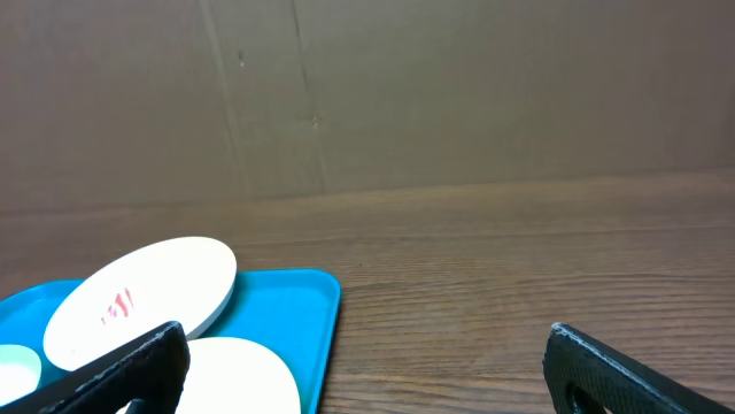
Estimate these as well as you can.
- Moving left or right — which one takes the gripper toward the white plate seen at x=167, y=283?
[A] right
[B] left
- B
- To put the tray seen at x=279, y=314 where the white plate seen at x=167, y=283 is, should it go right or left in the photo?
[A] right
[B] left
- B
